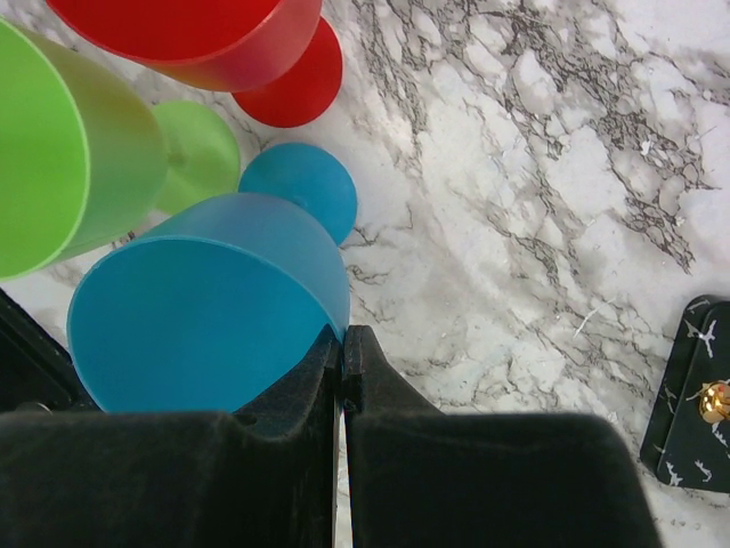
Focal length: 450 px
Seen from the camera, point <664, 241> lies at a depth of 12 inches.
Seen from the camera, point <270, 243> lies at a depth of 5 inches.
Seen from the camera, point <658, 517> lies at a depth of 14 inches.
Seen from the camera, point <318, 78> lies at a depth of 11 inches.
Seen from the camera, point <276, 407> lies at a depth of 3 inches.
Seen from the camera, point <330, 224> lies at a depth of 11 inches.
